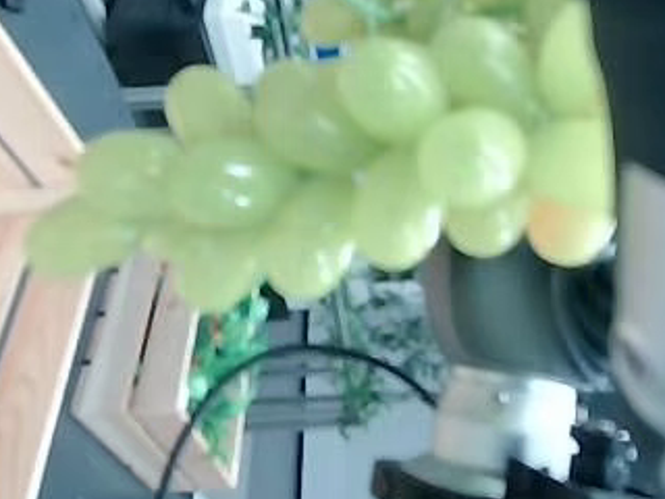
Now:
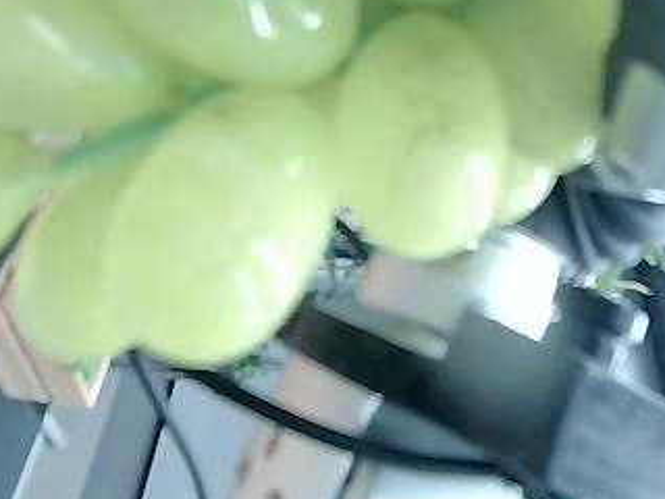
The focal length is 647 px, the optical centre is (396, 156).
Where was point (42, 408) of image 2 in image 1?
[190, 494]
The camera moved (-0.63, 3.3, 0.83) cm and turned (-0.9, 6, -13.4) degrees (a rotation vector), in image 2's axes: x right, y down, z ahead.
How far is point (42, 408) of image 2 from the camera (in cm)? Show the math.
In image 1: (190, 494)
Lens distortion: small
With the camera's turn undone = (190, 494) rotated by (0.9, -6, 13.4) degrees = (39, 430)
Disparity in y = 430 - 408 = 22 px
Pixels from centre = 430 - 156 = 274 px
Depth = (focal length * move down - pixels from centre * move ahead) / disparity = (647 * 3.3 - 274 * 0.83) / 22 = (2135.1 - 227.42) / 22 = 1907.68 / 22 = 86.7 cm
